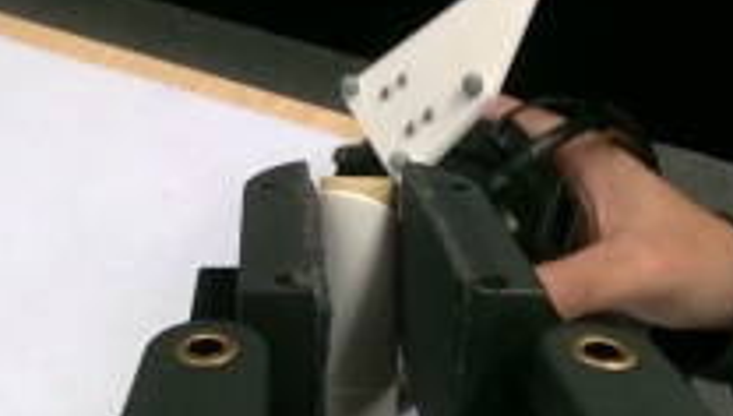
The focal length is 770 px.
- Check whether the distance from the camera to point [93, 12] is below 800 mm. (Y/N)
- N
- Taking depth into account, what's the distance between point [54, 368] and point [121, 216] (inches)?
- Approximately 3.6 in.
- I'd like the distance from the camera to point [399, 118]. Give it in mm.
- The camera is 253 mm from point [399, 118].
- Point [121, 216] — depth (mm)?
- About 371 mm.
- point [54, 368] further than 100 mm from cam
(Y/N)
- Y
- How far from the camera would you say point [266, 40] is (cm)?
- It's about 159.3 cm away.
